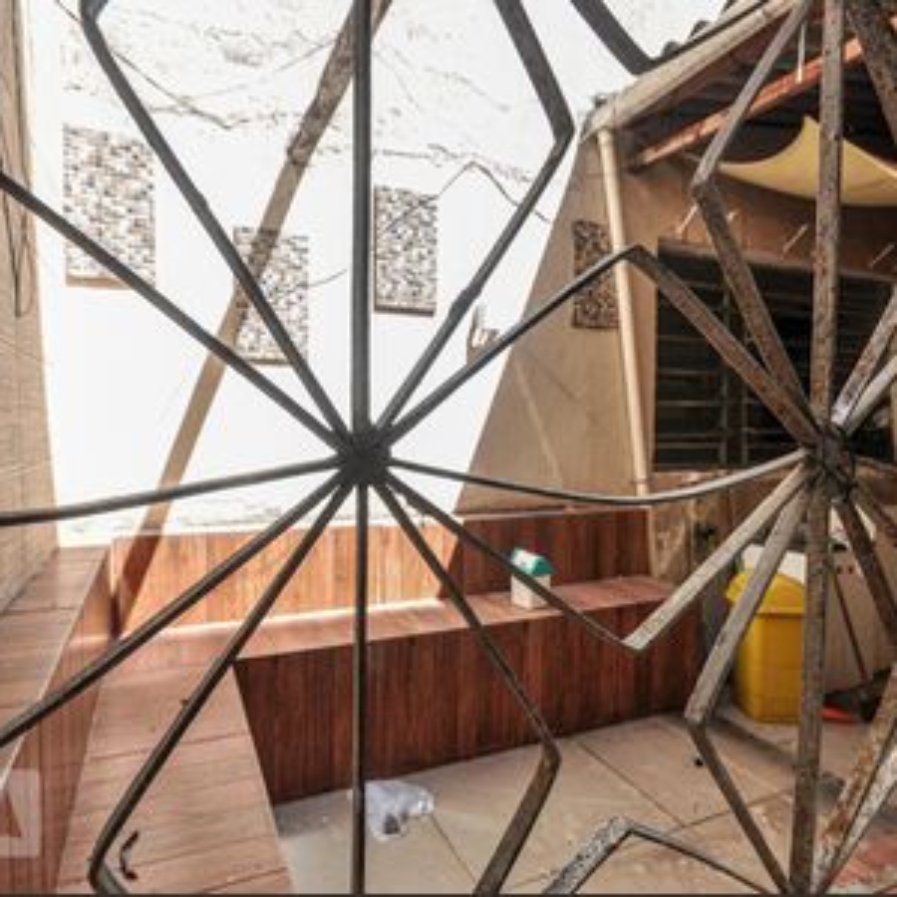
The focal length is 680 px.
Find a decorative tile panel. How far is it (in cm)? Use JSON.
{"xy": [109, 201], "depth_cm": 224.9}
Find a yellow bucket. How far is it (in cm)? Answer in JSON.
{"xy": [772, 653], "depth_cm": 296.5}
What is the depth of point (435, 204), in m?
2.712
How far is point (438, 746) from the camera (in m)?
2.547
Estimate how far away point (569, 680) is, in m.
2.790
